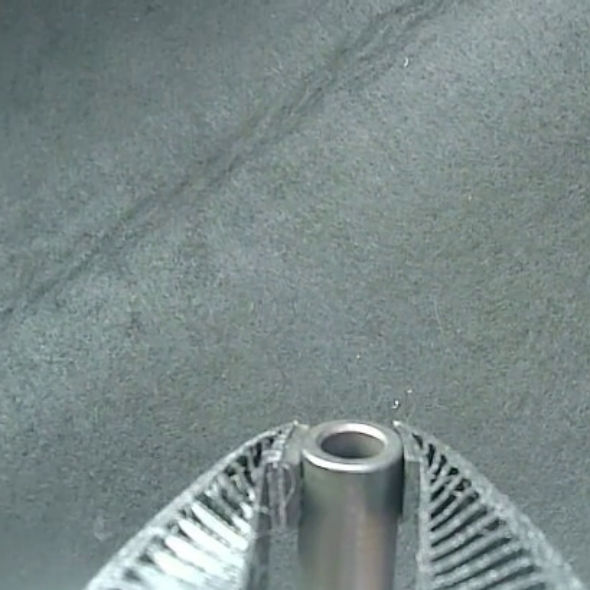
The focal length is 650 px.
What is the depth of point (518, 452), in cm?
21.0
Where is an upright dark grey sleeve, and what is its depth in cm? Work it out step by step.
Pixel: (352, 540)
Endpoints: (299, 527), (397, 530)
Apparent size = sqrt((397 - 299)^2 + (530 - 527)^2) = 98 px
Real size: about 1.9 cm
Depth = focal length * real size / apparent size = 650 * 1.9 / 98 = 12.6 cm
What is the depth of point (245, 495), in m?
0.107
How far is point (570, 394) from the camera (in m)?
0.211
